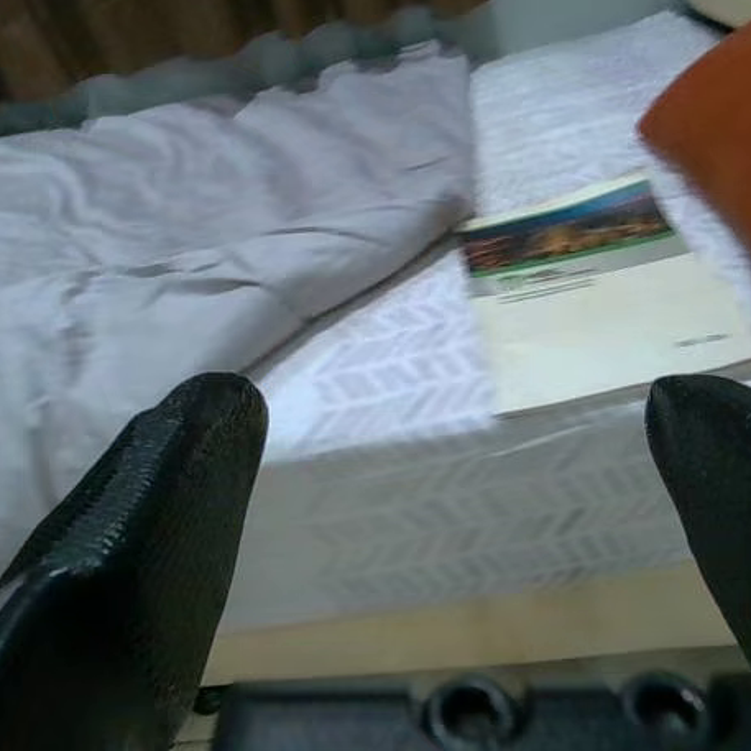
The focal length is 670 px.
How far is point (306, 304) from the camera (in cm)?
57.8
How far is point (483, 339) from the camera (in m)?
0.549
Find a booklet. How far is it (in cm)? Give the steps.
Location: (594, 299)
Opposite edges: (479, 321), (707, 267)
Span in the image = sqrt((707 - 479)^2 + (321 - 267)^2) = 234 px
Physical span ≈ 19.5 cm
Distance from the camera = focal length * physical span / span in the image = 670 * 19.5 / 234 = 55.8 cm
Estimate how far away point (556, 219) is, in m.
0.662
